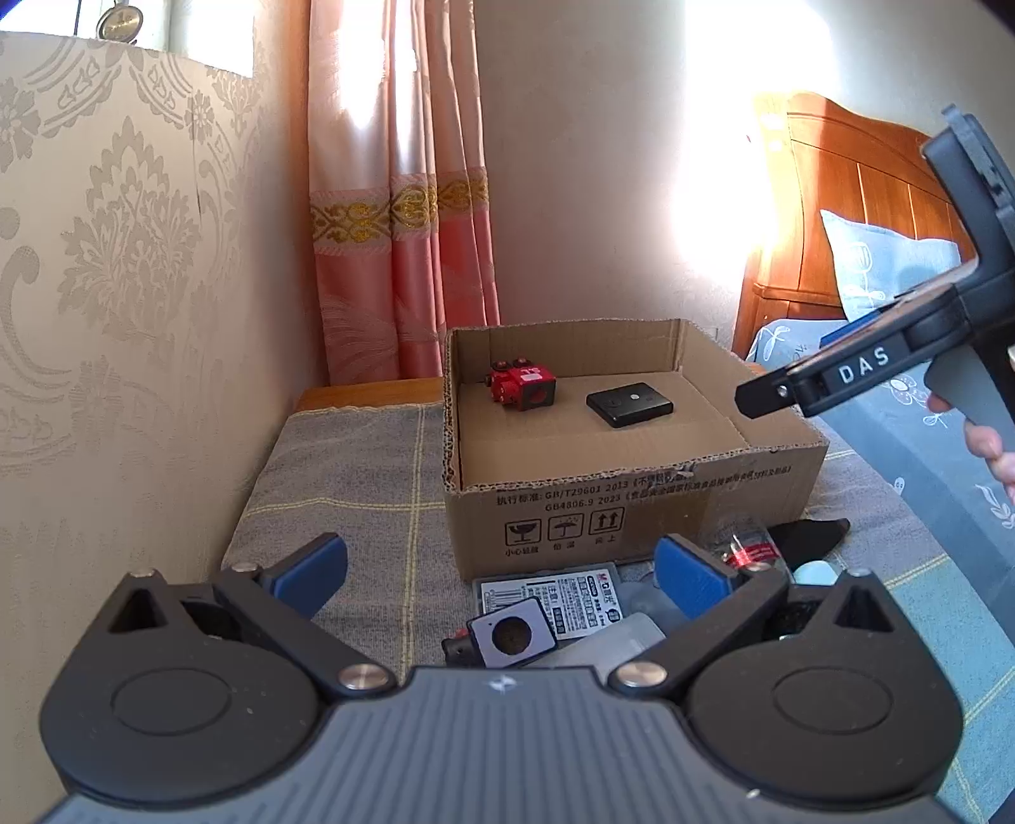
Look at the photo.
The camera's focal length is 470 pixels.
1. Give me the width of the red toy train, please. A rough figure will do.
6 cm
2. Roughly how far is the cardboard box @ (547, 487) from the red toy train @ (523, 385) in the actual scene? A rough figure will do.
18 cm
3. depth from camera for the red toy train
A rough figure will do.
41 cm
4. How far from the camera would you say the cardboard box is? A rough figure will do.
24 cm
